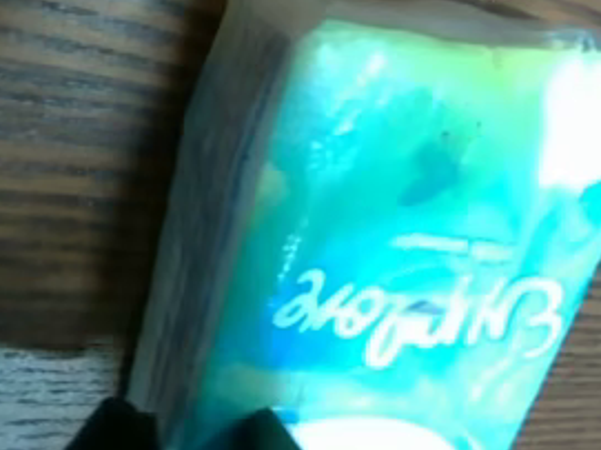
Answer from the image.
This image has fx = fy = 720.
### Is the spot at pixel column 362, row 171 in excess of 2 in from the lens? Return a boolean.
True

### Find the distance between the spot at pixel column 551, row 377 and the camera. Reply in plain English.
In camera coordinates, the spot at pixel column 551, row 377 has a depth of 6.2 in.

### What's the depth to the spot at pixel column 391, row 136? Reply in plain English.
The spot at pixel column 391, row 136 appears at a camera distance of 3.2 in.

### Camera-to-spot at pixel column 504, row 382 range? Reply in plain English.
The distance between the lens and the spot at pixel column 504, row 382 is 4.2 in.

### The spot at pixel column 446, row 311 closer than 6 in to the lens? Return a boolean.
True

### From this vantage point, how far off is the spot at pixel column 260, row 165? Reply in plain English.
The range from the camera to the spot at pixel column 260, row 165 is 3.1 in.

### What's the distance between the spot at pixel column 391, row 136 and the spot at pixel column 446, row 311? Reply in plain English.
The direct distance between the spot at pixel column 391, row 136 and the spot at pixel column 446, row 311 works out to 1.0 in.

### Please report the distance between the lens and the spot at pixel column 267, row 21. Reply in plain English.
The depth of the spot at pixel column 267, row 21 is 3.1 in.

